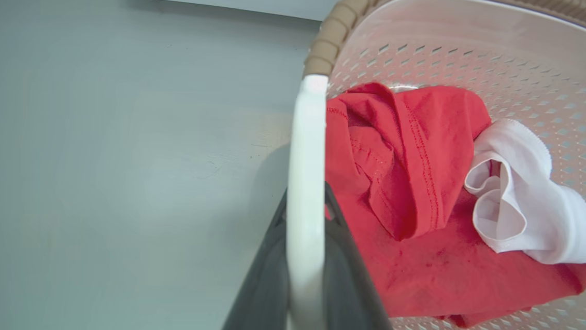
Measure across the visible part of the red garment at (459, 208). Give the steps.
True size ≈ 17.6 cm
Edges: (406, 92), (507, 313)
Size in pixels = √((507 - 406)² + (313 - 92)²) = 243 px
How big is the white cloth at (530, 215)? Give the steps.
True size ≈ 10.6 cm
Edges: (476, 139), (563, 262)
Size in pixels = √((563 - 476)² + (262 - 139)²) = 151 px
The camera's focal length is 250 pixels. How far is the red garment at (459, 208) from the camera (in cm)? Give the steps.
Depth = focal length · true size / size in pixels = 250 · 17.6 / 243 = 18.1 cm
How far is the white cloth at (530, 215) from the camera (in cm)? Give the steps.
Depth = focal length · true size / size in pixels = 250 · 10.6 / 151 = 17.5 cm
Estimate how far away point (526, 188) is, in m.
0.17
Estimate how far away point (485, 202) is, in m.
0.19
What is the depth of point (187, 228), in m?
0.21
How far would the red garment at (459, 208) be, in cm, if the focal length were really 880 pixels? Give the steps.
Depth = focal length · true size / size in pixels = 880 · 17.6 / 243 = 63.7 cm
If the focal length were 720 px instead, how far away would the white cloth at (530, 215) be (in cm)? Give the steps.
Depth = focal length · true size / size in pixels = 720 · 10.6 / 151 = 50.5 cm
